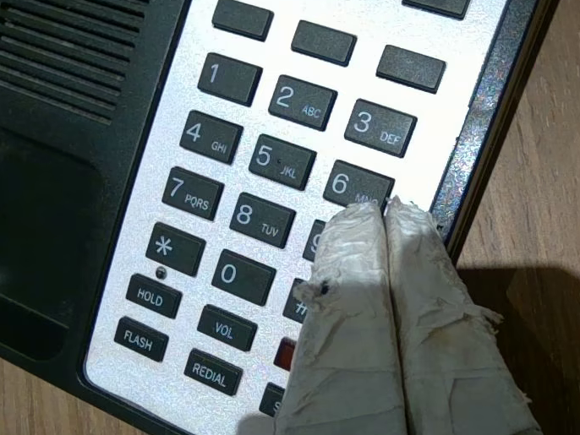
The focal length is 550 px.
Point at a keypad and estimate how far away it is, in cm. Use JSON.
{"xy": [244, 277], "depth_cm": 13.0}
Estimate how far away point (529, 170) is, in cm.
15.8
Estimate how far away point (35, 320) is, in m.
0.15
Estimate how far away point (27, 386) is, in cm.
18.1
